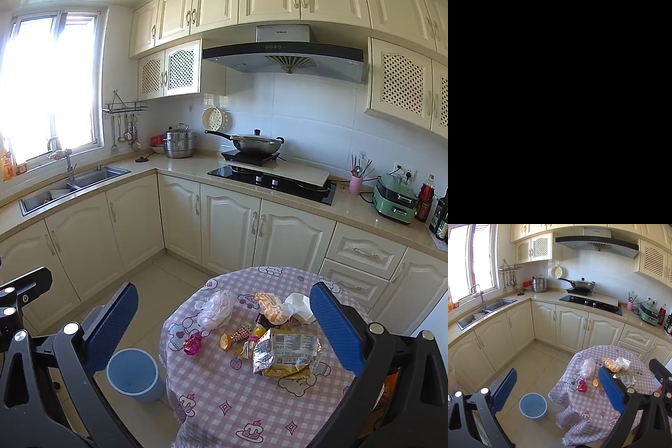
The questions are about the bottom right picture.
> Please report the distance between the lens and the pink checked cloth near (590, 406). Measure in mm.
Around 370 mm.
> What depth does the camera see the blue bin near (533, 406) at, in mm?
Around 886 mm.
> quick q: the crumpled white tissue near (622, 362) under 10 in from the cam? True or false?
False.
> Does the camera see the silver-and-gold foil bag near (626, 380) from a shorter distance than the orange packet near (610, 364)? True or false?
True.
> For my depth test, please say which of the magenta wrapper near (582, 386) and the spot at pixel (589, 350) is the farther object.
The spot at pixel (589, 350).
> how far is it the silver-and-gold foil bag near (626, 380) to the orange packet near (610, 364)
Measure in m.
Around 0.126 m.
